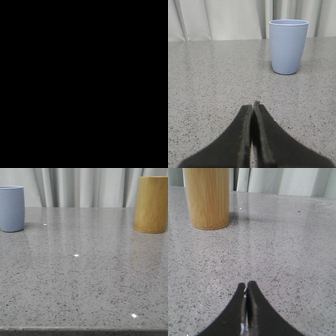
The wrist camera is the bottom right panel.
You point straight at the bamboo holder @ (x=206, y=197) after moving 8cm to the left and 5cm up.
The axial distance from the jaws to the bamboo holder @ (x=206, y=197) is 22cm.
